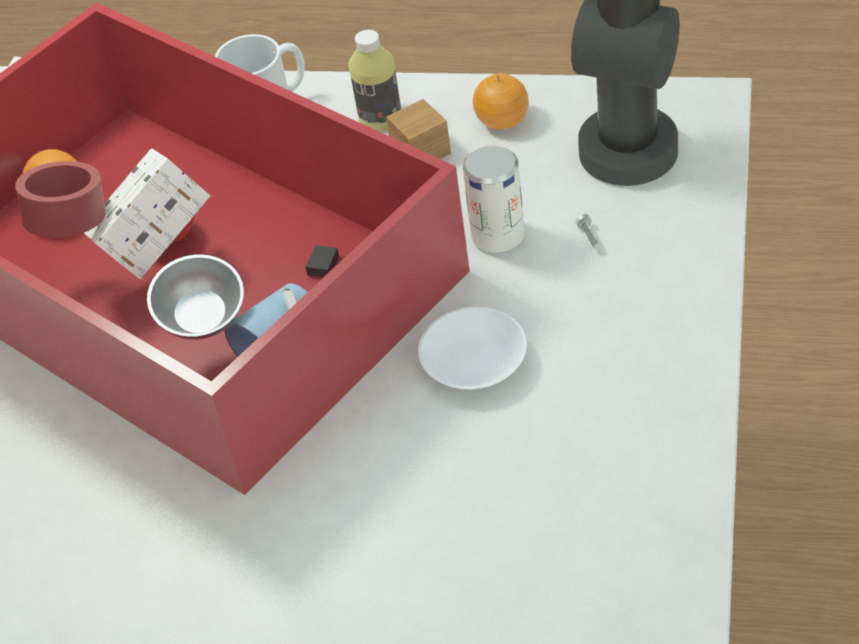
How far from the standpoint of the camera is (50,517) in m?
1.734

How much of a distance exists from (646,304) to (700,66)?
153.2 cm

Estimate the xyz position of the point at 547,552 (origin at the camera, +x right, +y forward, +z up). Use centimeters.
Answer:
(12.1, 163.4, -23.6)

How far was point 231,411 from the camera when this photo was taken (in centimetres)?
164.0

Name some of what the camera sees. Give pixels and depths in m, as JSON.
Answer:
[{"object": "block", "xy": [321, 260], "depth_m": 1.930}, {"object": "bowl", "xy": [195, 297], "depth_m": 1.824}]

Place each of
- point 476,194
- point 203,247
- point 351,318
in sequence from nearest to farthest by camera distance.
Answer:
point 351,318
point 476,194
point 203,247

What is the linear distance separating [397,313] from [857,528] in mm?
1013

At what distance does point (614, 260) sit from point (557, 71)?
1469 millimetres

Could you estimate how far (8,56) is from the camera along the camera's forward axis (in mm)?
3546

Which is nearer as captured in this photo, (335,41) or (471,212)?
(471,212)

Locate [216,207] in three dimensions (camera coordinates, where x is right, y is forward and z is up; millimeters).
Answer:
(-272, 2038, 147)

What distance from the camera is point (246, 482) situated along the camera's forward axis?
1718 millimetres

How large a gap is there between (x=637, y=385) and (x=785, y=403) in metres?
0.959

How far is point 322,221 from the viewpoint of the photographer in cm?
199.8

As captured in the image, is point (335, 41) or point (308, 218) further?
point (335, 41)

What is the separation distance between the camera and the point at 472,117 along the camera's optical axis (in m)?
2.105

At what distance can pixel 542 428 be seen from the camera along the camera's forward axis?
174.2 centimetres

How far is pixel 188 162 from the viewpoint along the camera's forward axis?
2103 millimetres
